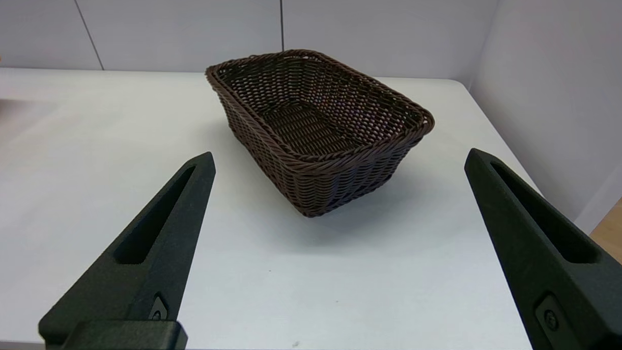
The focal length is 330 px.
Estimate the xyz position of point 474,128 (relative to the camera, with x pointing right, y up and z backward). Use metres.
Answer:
(0.255, 0.072, -0.510)

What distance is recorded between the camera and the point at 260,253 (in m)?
0.330

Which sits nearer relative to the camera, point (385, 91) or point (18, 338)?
point (18, 338)

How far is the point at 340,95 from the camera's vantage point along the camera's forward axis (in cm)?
49.1

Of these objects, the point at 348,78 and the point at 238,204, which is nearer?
the point at 238,204

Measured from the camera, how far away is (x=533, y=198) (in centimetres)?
9.3

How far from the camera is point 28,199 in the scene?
1.299ft

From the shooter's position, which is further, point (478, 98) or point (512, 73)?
point (478, 98)

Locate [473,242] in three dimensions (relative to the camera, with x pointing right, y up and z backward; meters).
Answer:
(0.167, -0.069, -0.337)

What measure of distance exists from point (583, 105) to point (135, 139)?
602 mm

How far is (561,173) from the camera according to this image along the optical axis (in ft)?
1.368

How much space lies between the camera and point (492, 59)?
595 mm

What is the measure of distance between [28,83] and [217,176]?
551 mm

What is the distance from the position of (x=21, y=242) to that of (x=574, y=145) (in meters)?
0.638

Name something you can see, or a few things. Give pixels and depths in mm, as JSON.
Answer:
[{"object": "dark brown basket", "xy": [318, 127], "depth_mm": 506}]

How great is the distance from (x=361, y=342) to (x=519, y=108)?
448 millimetres

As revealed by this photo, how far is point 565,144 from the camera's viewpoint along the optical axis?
413 mm

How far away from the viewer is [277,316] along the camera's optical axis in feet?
0.913
